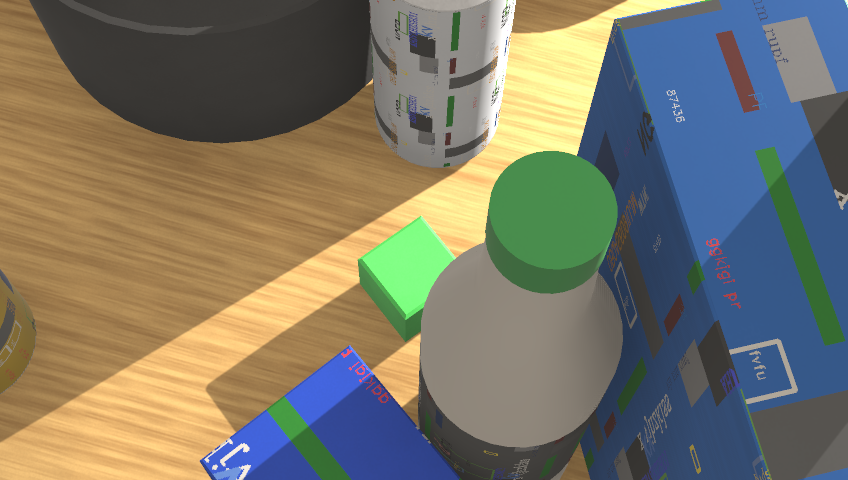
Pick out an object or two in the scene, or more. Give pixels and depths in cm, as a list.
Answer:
- cube (404, 274): 52.4 cm

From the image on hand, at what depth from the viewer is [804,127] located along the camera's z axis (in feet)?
1.112

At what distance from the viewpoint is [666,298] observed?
0.359 metres

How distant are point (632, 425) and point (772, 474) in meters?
0.126

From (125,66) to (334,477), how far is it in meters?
0.182

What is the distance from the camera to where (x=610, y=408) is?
460 millimetres

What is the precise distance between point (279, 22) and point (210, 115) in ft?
0.239

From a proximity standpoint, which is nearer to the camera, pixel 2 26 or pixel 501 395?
pixel 501 395

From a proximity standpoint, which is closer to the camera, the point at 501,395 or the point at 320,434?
the point at 501,395

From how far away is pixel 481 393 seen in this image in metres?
0.385

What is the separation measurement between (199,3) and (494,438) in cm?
27.7

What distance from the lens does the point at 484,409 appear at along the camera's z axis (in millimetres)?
390

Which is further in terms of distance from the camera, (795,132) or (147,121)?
(147,121)

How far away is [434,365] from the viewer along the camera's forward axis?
15.58 inches

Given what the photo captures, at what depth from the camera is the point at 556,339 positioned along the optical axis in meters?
0.362

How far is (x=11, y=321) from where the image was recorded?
50.8 centimetres

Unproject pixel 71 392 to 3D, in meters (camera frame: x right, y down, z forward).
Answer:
(-0.139, 0.060, 0.537)

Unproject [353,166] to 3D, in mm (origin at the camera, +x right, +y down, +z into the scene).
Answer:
(-30, -31, 574)
